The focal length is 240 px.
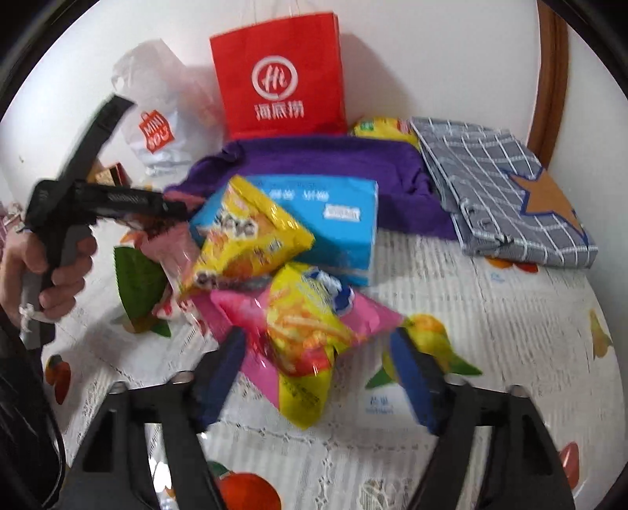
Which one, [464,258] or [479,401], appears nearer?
[479,401]

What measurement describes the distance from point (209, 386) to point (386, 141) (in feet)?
1.363

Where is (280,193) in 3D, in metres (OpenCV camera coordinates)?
(-0.034, -0.065, 0.206)

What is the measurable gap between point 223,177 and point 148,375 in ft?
1.061

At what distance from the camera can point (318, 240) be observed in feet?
0.560

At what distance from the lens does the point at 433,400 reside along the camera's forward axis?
2.61 inches

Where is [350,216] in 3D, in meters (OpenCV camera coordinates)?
(0.024, -0.038, 0.180)

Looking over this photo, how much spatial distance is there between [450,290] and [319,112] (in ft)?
1.158

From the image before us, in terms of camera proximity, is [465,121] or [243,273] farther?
[465,121]

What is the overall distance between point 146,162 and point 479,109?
77.9 centimetres

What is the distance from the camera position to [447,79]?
0.341 meters

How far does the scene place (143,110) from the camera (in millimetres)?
315

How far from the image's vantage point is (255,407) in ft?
0.463

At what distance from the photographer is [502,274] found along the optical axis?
0.659 ft

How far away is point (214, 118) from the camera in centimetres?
40.1

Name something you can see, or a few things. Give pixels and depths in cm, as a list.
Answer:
- grey checked cloth bag (502, 184): 27.4 cm
- yellow cracker bag (247, 239): 15.6 cm
- pink-and-yellow crisp bag (310, 330): 13.4 cm

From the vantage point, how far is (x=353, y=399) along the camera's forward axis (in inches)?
5.61

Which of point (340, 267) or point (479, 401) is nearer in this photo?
point (479, 401)
